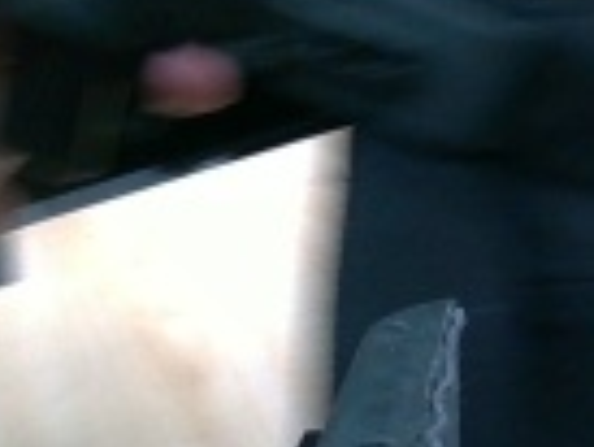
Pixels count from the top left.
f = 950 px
If you measured from the camera, how much farther would the spot at pixel (2, 301) be than the spot at pixel (71, 6)? Use centimetres. No need to be exact. 25 cm
If you measured from the camera, how much farther would the spot at pixel (84, 201) be than the spot at pixel (435, 410)? Use centimetres. No need to be exact. 37 cm
If you measured from the camera, how much farther would the spot at pixel (88, 414) be than the spot at pixel (357, 32)? Use centimetres. No need to be exact. 18 cm
Give me the direct distance from the spot at pixel (88, 414) to the spot at pixel (435, 410). Use centimetres. No need to be exact. 27 cm
the depth at the spot at pixel (71, 405)? Use centimetres. No need to be exact. 34 cm
Estimate the real-world distance between the spot at pixel (71, 405) and the spot at pixel (357, 32). Use centimetres. No need to be exact. 22 cm
How distant is the spot at pixel (2, 301) from the spot at pixel (71, 6)? Use centimetres. No need to be exact. 27 cm
